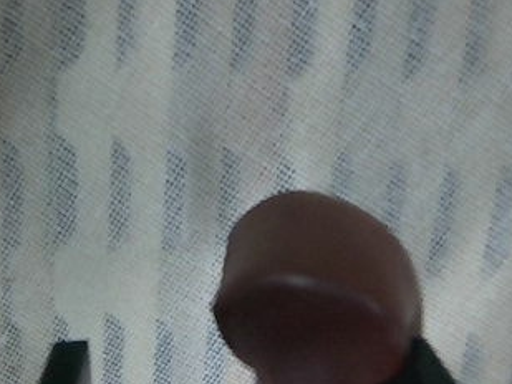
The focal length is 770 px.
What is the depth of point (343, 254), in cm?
14.1
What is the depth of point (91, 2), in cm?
18.2
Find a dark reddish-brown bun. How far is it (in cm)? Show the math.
Position in the image: (317, 275)
Edge pixels: (227, 345), (410, 345)
Apparent size = 410 − 227 = 183 px
Real size ≈ 3.3 cm
Depth = focal length × real size ÷ apparent size = 770 × 3.3 ÷ 183 = 13.9 cm
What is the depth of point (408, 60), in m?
0.18
